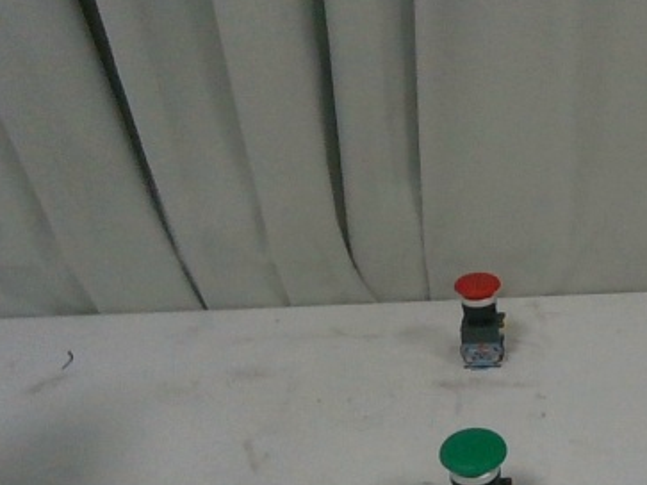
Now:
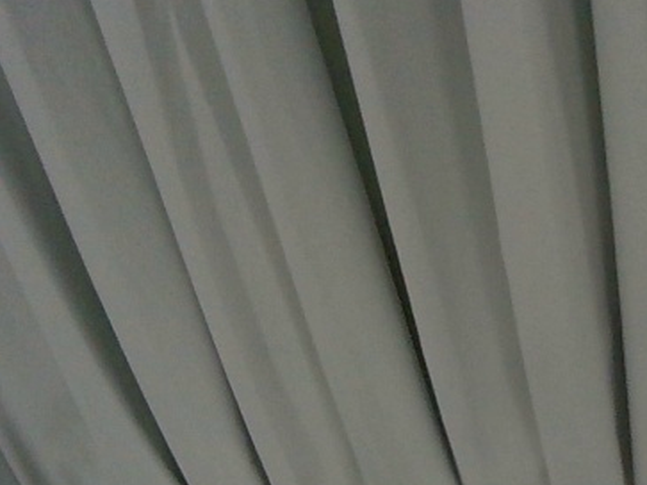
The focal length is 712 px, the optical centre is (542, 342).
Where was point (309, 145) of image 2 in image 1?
out of view
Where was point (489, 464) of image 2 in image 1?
[199, 204]
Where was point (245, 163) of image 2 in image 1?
out of view
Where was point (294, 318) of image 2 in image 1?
out of view
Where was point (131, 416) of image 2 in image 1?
out of view
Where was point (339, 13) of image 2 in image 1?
out of view
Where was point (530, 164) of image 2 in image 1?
out of view
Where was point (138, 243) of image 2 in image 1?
out of view
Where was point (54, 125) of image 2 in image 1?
out of view
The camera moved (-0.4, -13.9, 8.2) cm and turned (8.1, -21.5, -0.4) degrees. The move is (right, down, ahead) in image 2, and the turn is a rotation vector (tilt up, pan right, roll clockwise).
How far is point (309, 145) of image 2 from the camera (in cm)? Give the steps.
In image 1: out of view, so can't triangulate
Estimated depth: about 53.9 cm
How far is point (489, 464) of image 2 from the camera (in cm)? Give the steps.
In image 1: (199, 204)
Lens distortion: small
With the camera's turn undone = (199, 204) rotated by (-8.1, 21.5, 0.4) degrees = (493, 314)
Disparity in y = 314 - 464 = -150 px
Pixels from centre = 314 - 342 = -28 px
Depth = (focal length * move down - pixels from centre * move ahead) / disparity = (712 * (-13.9) - (-28) * 8.2) / (-150) = (-9896.8 - (-229.6)) / (-150) = -9667.2 / (-150) = 64.4 cm
